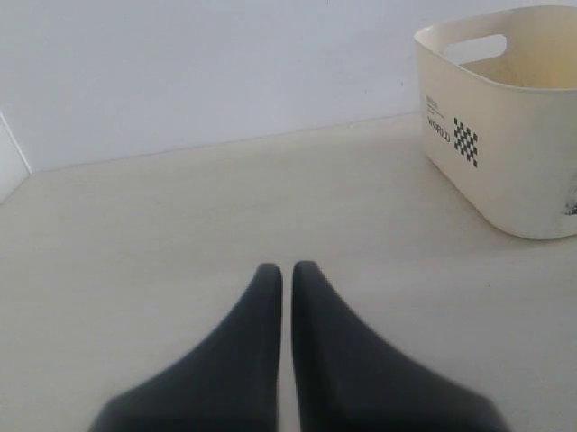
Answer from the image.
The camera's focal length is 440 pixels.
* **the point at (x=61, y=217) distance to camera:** 59 cm
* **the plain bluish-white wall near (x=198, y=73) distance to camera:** 65 cm
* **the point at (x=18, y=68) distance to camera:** 65 cm
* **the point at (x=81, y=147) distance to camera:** 71 cm
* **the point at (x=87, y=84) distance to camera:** 66 cm
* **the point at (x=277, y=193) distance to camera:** 55 cm
